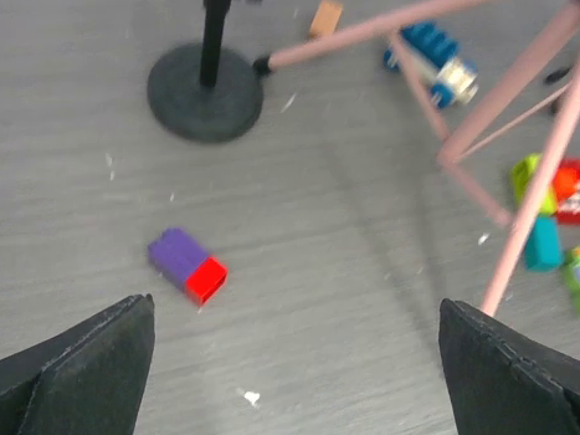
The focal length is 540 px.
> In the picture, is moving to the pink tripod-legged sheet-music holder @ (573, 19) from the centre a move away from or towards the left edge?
away from
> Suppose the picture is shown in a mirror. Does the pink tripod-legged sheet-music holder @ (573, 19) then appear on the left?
yes
